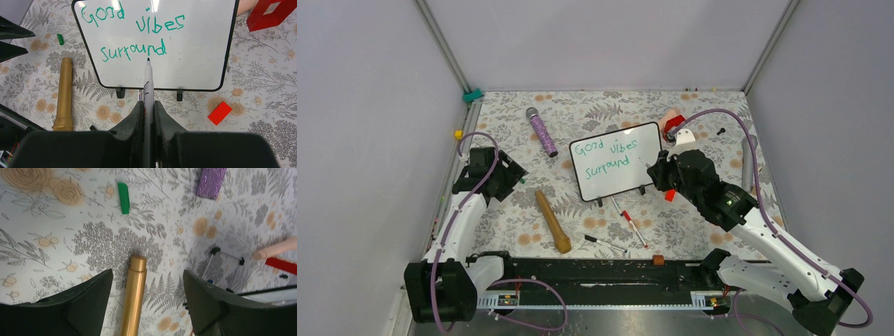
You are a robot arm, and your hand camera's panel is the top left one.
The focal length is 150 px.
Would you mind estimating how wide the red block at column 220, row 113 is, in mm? Looks like 28 mm.
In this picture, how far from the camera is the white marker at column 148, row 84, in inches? 5.8 in from the camera.
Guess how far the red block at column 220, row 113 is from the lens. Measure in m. The camera is 0.335 m from the red block at column 220, row 113.
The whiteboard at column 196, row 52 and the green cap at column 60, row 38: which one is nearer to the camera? the whiteboard
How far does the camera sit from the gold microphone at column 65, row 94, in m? 0.416 m from the camera.
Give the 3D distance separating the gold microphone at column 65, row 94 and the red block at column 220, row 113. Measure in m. 0.401 m or so.
